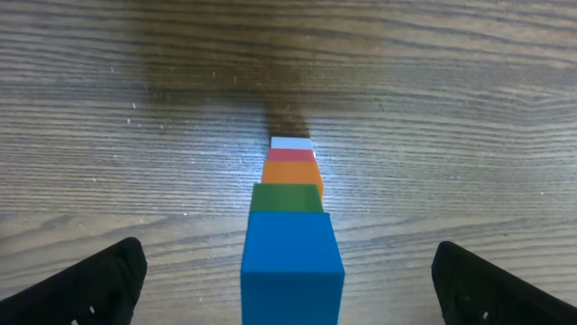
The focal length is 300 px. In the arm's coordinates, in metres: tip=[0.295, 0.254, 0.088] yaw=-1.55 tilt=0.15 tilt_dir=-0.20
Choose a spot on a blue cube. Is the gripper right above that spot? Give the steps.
Blue cube: pixel (291, 270)
Going straight down, the gripper lands at: (288, 256)
Gap right in the image: about 0.000 m
Gap up in the image: about 0.008 m, after correcting for the viewing angle (in raw pixels, the point is below the landing spot)
Image right, in the arm's axes = (cos(yaw), sin(yaw)) = (cos(-1.55), sin(-1.55)) = (0.021, -1.000)
Image up, in the arm's axes = (-sin(yaw), cos(yaw)) = (1.000, 0.021)
Move = gap right * image right + gap up * image up = 0.000 * (0.021, -1.000) + 0.008 * (1.000, 0.021) = (0.008, 0.000) m
Target = tip + move = (0.295, 0.254) + (0.008, 0.000) = (0.303, 0.254) m
Distance to move = sqrt(0.008^2 + 0.000^2) = 0.008 m
Lined up (within 0.02 m)? 0.008 < 0.02, so yes
